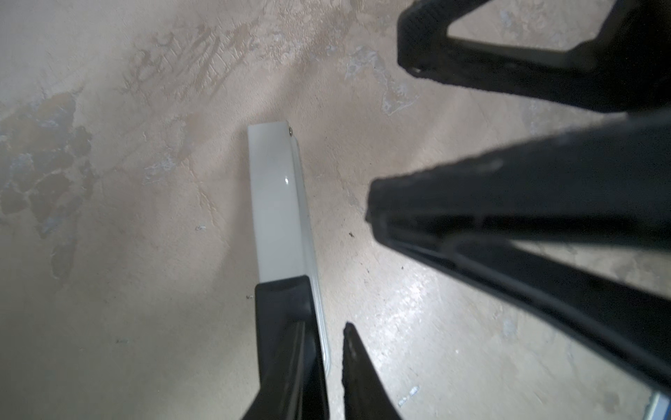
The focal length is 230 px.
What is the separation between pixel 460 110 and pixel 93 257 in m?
0.269

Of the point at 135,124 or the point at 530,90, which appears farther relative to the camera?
the point at 135,124

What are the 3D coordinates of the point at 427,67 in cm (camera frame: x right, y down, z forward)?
(3.7, -4.4, 8.1)

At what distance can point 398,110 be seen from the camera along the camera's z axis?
0.567ft

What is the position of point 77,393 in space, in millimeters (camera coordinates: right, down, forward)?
(-145, 106, 139)

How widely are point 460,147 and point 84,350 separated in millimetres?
277

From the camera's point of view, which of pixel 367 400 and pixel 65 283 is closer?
pixel 367 400

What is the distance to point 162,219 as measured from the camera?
15.4 cm

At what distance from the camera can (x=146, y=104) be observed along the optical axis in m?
0.162

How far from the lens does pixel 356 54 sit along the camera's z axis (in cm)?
17.6

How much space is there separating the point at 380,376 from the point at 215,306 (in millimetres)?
114

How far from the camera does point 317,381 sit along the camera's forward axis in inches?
3.00

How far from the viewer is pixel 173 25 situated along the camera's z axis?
17.0 centimetres

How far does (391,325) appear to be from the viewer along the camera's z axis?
154 millimetres

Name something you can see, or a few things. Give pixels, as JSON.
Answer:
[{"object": "white stapler", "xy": [276, 203]}]

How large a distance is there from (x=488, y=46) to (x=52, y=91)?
25.5 cm

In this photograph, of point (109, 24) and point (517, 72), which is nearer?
point (517, 72)

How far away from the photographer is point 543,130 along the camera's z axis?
17.8cm
